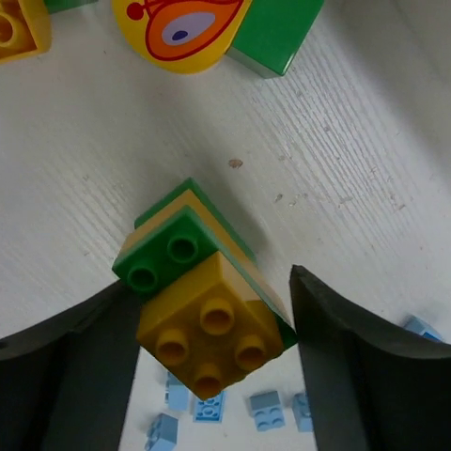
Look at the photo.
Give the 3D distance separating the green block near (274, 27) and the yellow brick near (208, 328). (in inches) 3.6 in.
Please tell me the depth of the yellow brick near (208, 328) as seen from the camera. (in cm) 10.3 cm.
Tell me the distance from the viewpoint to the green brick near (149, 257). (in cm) 11.5 cm.
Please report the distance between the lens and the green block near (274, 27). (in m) 0.110 m.
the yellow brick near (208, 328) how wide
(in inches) 1.3 in.
